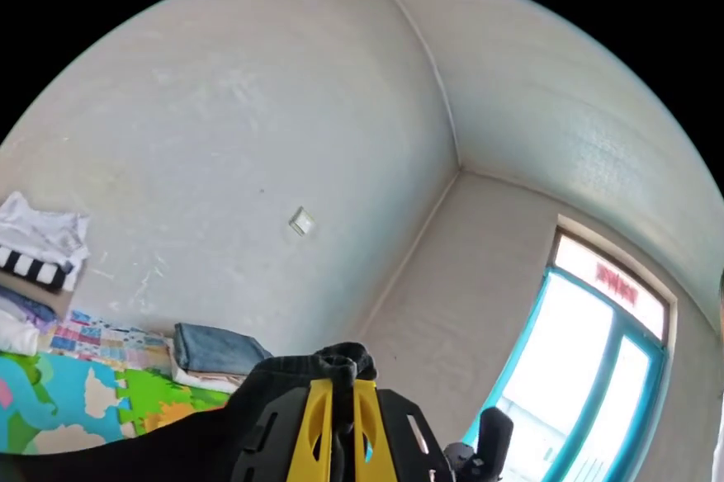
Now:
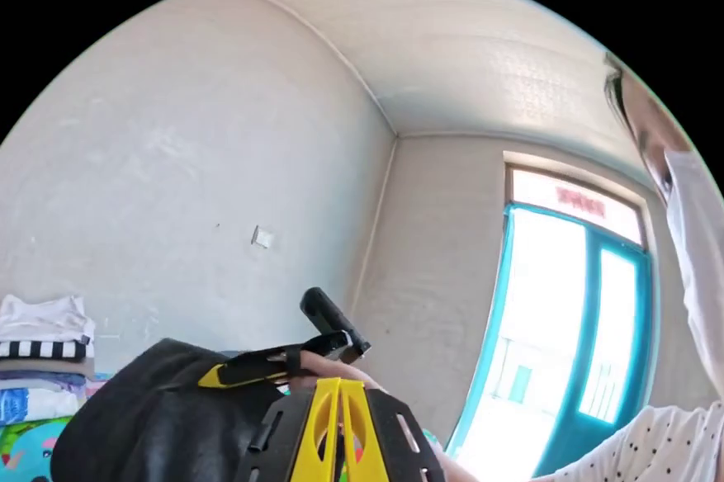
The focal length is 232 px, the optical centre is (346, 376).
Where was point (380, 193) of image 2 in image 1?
[427, 218]
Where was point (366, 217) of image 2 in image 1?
[407, 237]
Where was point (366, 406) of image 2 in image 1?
moved
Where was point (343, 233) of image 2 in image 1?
[380, 246]
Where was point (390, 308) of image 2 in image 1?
[405, 335]
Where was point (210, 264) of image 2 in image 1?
[238, 230]
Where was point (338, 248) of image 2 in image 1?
[371, 258]
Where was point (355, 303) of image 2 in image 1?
[370, 320]
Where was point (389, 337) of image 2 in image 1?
[395, 364]
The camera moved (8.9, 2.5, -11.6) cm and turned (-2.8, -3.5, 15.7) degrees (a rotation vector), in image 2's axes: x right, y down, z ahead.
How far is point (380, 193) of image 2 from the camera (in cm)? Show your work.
Match in image 1: (427, 218)
Lens distortion: too large to triangulate
Estimated depth ≈ 171.4 cm
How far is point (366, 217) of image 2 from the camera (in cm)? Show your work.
Match in image 1: (407, 237)
Lens distortion: too large to triangulate
Estimated depth ≈ 169.1 cm
